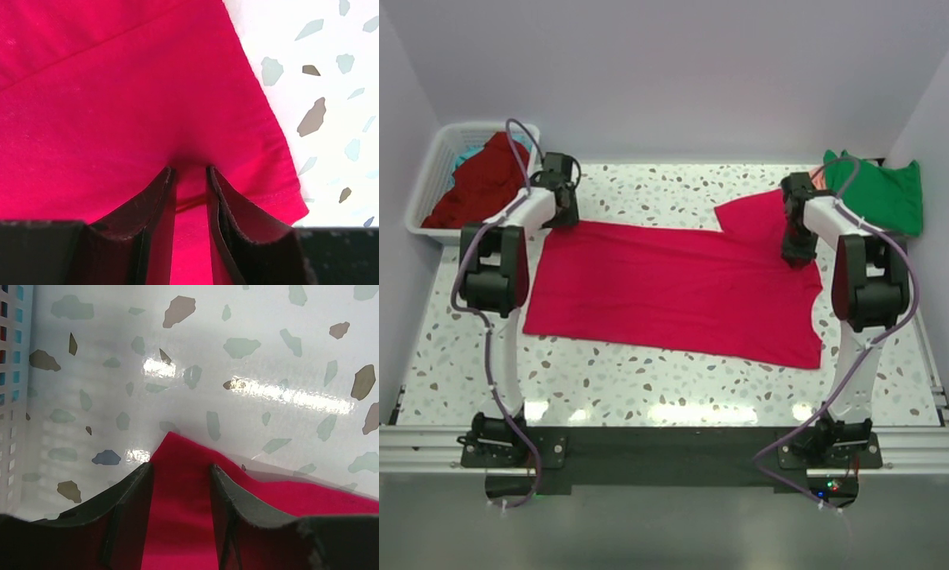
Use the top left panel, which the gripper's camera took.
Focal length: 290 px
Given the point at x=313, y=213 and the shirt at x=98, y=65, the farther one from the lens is the point at x=313, y=213.
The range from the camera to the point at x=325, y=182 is 17.7 centimeters.
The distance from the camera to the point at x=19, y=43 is 11.0 centimeters.
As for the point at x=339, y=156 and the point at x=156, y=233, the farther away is the point at x=339, y=156.
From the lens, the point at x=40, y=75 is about 11.8 centimeters away.
